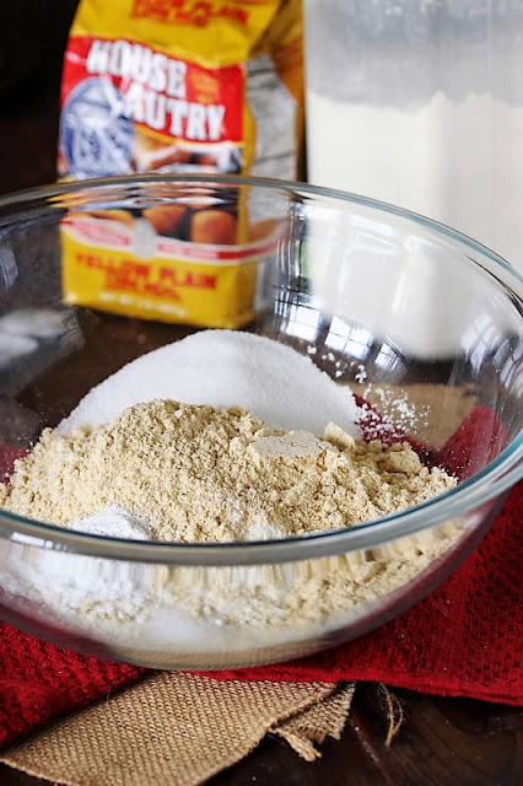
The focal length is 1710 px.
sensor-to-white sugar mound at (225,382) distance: 0.805 metres
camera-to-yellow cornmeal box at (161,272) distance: 0.956 metres
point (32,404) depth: 0.823 metres
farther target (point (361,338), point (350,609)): Point (361,338)
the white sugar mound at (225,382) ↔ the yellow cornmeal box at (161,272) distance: 0.168 metres
